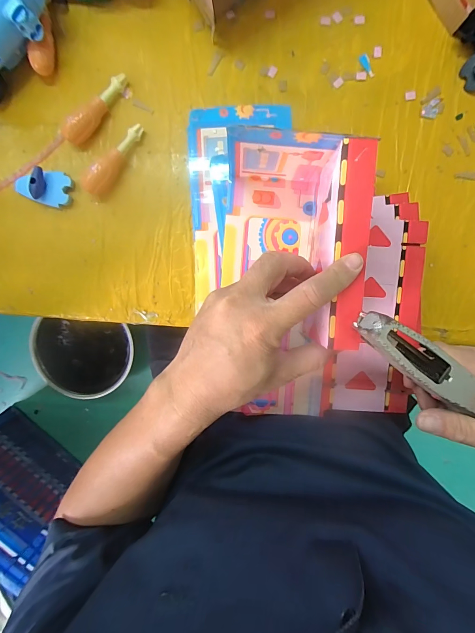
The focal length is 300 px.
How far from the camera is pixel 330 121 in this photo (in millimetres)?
345

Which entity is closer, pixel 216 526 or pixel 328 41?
pixel 216 526

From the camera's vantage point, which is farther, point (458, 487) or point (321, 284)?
point (458, 487)

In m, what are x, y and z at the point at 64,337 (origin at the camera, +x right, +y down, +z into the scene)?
(-0.607, 0.076, 1.067)

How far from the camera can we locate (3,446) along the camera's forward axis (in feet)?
3.333

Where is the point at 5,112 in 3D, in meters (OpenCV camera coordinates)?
(-0.272, -0.239, 0.360)

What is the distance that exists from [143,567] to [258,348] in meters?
0.176

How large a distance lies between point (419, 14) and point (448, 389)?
1.336 feet

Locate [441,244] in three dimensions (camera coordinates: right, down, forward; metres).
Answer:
(0.242, -0.085, 0.353)

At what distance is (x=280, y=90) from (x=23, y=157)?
31.5 centimetres

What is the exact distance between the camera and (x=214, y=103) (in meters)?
0.353

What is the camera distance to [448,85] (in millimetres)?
337

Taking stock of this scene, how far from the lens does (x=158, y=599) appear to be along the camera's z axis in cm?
19.2

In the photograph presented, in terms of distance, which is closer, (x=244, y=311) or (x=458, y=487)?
(x=244, y=311)

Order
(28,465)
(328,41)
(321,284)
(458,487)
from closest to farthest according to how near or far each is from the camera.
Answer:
(321,284) → (328,41) → (28,465) → (458,487)

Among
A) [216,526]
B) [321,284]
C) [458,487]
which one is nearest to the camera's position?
[321,284]

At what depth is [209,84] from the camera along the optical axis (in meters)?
0.353

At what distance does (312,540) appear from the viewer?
0.206 metres

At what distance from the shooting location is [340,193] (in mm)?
216

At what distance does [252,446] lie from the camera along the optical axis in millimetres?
305

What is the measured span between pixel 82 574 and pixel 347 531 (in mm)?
195

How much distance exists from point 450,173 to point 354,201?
0.224m

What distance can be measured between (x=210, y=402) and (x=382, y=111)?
369 millimetres
